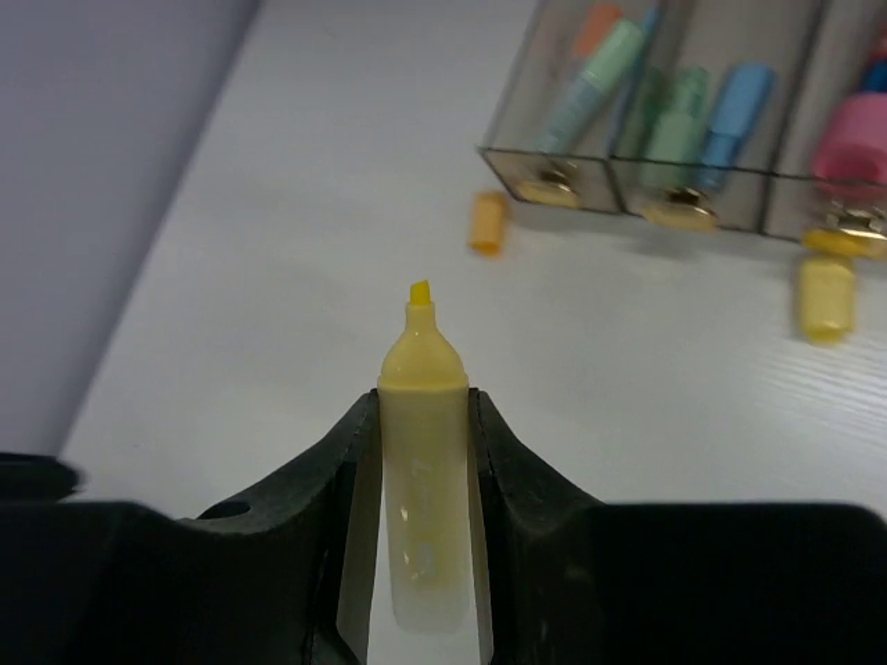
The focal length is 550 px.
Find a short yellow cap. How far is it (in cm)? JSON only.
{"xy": [826, 280], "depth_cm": 28.0}
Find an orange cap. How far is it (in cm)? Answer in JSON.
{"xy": [592, 28], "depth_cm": 37.9}
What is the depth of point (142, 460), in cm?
48.3
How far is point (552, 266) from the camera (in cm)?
36.4
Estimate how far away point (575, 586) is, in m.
0.040
